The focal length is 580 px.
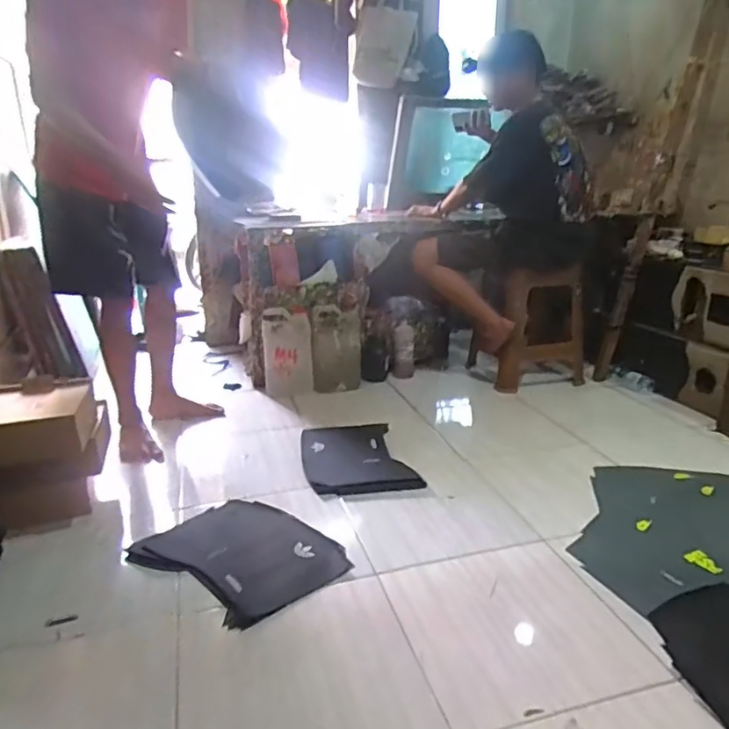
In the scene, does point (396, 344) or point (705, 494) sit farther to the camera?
point (396, 344)

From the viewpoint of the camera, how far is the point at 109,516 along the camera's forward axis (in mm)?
1540

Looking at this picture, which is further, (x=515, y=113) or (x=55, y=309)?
(x=55, y=309)

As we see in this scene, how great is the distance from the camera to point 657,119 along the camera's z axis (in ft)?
8.096

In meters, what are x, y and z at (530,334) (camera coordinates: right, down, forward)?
(0.596, -0.108, 2.086)

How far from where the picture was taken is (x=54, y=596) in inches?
41.97

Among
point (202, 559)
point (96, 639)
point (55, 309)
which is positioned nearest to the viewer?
point (96, 639)

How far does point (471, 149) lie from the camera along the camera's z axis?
2.509 m

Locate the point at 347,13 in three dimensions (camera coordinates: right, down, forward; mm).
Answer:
(-69, -1412, 2347)

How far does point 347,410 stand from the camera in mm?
2082

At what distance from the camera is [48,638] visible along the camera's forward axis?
39.65 inches

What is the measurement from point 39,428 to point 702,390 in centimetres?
193.0

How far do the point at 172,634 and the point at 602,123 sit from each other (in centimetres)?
254.7

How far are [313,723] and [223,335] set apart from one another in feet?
6.714

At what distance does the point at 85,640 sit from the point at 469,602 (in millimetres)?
687

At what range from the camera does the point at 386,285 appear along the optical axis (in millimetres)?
2332

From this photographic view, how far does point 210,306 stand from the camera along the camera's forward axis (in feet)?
8.550

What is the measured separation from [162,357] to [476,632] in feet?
4.455

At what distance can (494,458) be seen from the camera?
1.703 m

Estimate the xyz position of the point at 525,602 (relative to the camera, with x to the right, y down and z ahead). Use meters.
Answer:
(0.307, 0.452, 1.109)

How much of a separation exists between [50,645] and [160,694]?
0.237 m

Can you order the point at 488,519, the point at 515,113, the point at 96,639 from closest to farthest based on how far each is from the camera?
the point at 96,639, the point at 488,519, the point at 515,113

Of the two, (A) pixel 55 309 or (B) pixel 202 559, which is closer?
(B) pixel 202 559
